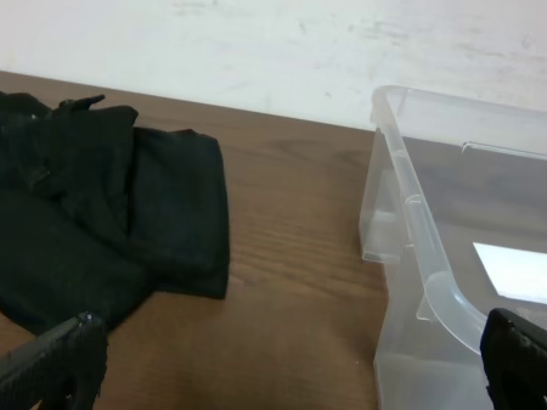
Is the container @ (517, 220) positioned less than 30 cm from the arm's fingertips? True or false? Answer: false
Relative to the gripper, how far over to the left or right is the black garment @ (71, 201)? No need to be exact. Answer: left by 16 cm
how far ahead of the gripper tips is the black garment @ (71, 201) along its axis
No need to be exact. Answer: 19 cm
